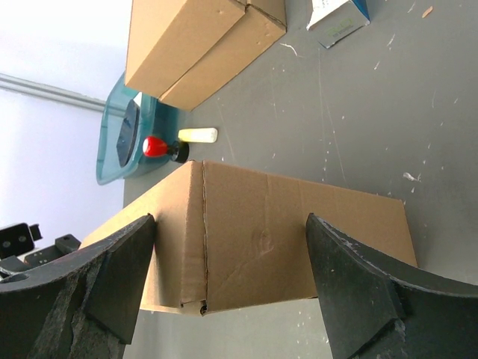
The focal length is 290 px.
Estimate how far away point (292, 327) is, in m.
0.30
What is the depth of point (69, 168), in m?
0.82
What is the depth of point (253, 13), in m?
0.34
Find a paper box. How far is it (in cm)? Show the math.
Location: (336, 19)
Opposite edges: (308, 24), (368, 24)
Apparent size = 368 - 308 = 60 px
Physical size: about 5.6 cm
Depth = focal length * physical size / apparent size = 290 * 5.6 / 60 = 27.1 cm
